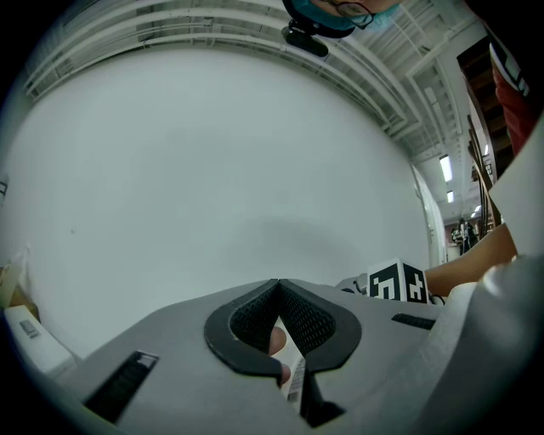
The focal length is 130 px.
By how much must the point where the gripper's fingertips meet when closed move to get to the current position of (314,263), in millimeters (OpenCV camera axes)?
(108, 81, 233)

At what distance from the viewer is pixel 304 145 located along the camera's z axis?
0.455 metres

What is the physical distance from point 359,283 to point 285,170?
1.163 feet

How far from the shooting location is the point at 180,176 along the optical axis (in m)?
0.280

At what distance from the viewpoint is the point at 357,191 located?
0.502 metres

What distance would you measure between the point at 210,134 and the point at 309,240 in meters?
0.441

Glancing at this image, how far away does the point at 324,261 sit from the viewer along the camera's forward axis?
14.02 inches

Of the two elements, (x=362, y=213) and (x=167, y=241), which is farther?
(x=362, y=213)

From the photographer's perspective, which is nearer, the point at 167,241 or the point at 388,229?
the point at 167,241

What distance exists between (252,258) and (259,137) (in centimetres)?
38.1

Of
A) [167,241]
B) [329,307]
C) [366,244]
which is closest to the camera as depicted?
[329,307]

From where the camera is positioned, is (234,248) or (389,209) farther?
(389,209)

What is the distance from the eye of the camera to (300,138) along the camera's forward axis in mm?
460

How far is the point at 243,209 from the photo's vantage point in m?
0.316

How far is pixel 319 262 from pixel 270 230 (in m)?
0.172

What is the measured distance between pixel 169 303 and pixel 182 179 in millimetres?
299

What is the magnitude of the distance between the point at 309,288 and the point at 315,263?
28.6 cm

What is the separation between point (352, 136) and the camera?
649 millimetres

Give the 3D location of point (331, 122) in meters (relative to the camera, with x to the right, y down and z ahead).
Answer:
(0.328, -0.534, 0.599)

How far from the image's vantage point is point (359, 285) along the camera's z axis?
198 millimetres

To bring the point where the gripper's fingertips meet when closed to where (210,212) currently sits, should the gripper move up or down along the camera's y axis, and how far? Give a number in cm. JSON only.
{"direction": "up", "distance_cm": 6.2}

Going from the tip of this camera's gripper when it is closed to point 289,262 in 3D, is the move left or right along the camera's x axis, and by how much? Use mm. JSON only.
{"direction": "right", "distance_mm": 34}

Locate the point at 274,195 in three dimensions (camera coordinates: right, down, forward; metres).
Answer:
(0.002, -0.058, 0.354)

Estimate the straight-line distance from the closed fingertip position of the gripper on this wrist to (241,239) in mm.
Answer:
205

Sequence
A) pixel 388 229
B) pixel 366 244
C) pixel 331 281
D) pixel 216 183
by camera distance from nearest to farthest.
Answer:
1. pixel 216 183
2. pixel 331 281
3. pixel 366 244
4. pixel 388 229

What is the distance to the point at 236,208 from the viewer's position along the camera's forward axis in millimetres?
311

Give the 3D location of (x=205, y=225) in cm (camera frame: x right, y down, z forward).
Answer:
(-15.8, 2.1, 27.7)
